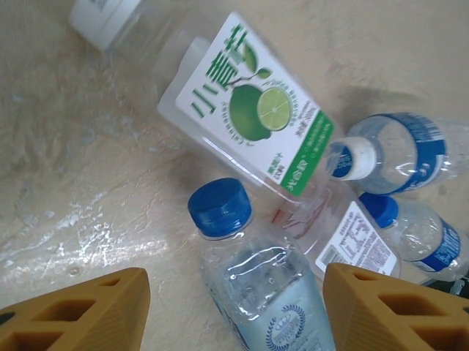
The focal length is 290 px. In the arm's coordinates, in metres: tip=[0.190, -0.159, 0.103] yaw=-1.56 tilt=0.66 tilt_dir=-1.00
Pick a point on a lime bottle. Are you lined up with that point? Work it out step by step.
Lime bottle: pixel (250, 117)
Going straight down, the gripper lands at: (150, 216)
Error right in the picture ≈ 0.038 m
Error up in the picture ≈ 0.056 m
Picture right, in the arm's axes = (cos(yaw), sin(yaw)) = (cos(-1.56), sin(-1.56)) = (0.011, -1.000)
Picture up, in the arm's axes = (-sin(yaw), cos(yaw)) = (1.000, 0.011)
Move = error right × picture right + error up × picture up = 0.038 × (0.011, -1.000) + 0.056 × (1.000, 0.011) = (0.056, -0.037) m
Target = tip + move = (0.190, -0.159) + (0.056, -0.037) = (0.246, -0.196) m
Distance to move = √(0.056² + (-0.037)²) = 0.067 m
Lined up (within 0.02 m)? 0.067 ≥ 0.02, so no
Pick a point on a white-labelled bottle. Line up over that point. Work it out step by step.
White-labelled bottle: pixel (359, 241)
Going straight down, the gripper lands at: (150, 216)
Error right in the picture ≈ 0.145 m
Error up in the picture ≈ -0.031 m
Picture right, in the arm's axes = (cos(yaw), sin(yaw)) = (cos(-1.56), sin(-1.56)) = (0.011, -1.000)
Picture up, in the arm's axes = (-sin(yaw), cos(yaw)) = (1.000, 0.011)
Move = error right × picture right + error up × picture up = 0.145 × (0.011, -1.000) + (-0.031) × (1.000, 0.011) = (-0.029, -0.145) m
Target = tip + move = (0.190, -0.159) + (-0.029, -0.145) = (0.161, -0.304) m
Distance to move = √((-0.029)² + (-0.145)²) = 0.148 m
Lined up before moving (within 0.02 m)? 0.148 ≥ 0.02, so no
